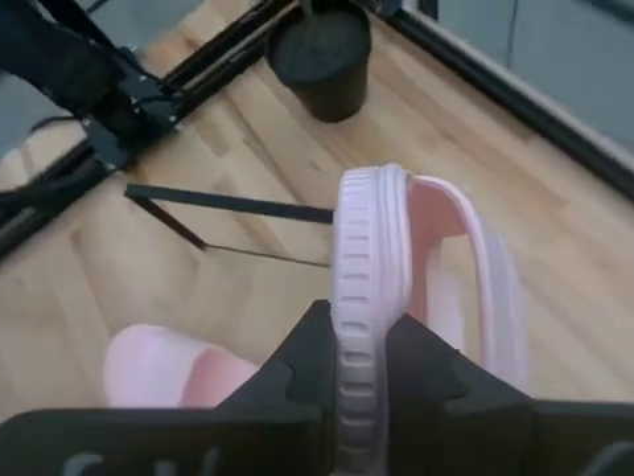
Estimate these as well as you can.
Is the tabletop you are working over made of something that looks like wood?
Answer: Yes, it looks like wood.
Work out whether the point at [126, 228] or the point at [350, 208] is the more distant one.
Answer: the point at [126, 228]
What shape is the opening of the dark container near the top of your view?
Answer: Its opening is round.
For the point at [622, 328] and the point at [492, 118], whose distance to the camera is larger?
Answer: the point at [492, 118]
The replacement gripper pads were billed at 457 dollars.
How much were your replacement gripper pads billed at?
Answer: 457 dollars
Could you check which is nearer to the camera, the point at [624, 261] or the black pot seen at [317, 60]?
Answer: the point at [624, 261]
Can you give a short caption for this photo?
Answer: Gripper holding pink footwear over a wooden table
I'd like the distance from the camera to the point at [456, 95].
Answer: approximately 51.5 centimetres
